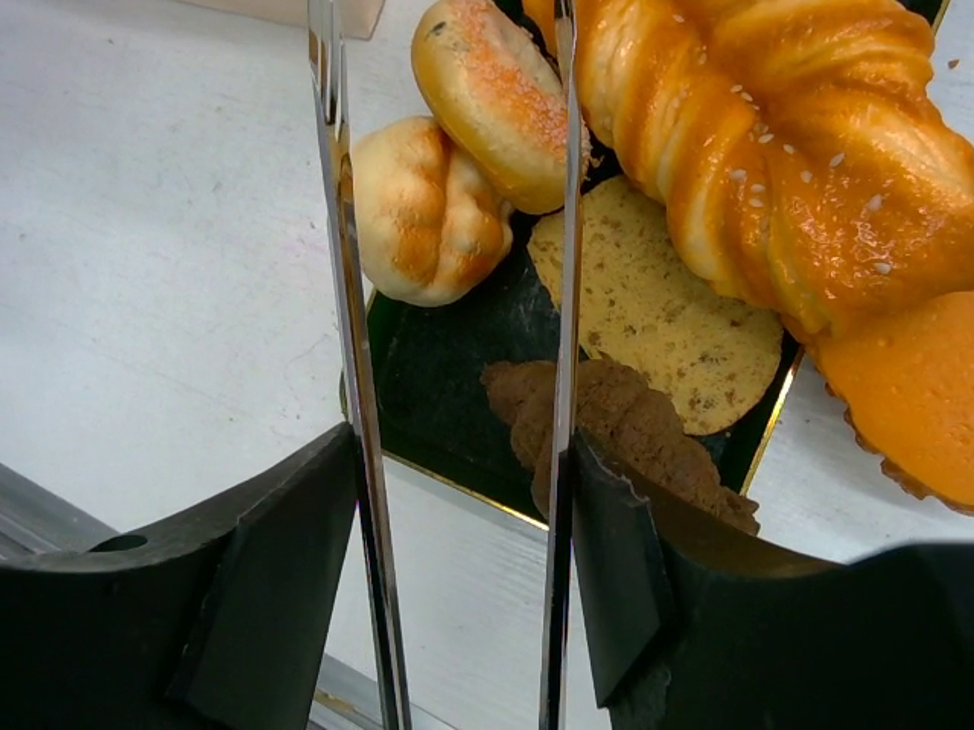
With respect to the picture, does the orange fake bread near x=901, y=371 head down or up to reach the pale round roll near x=492, y=92? Return JSON.
=> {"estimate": "up"}
For a robot that picked up the orange fake bread near x=901, y=371, which way would it carry it to reach the pale round roll near x=492, y=92, left or right in the frame? Return JSON.
=> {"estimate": "left"}
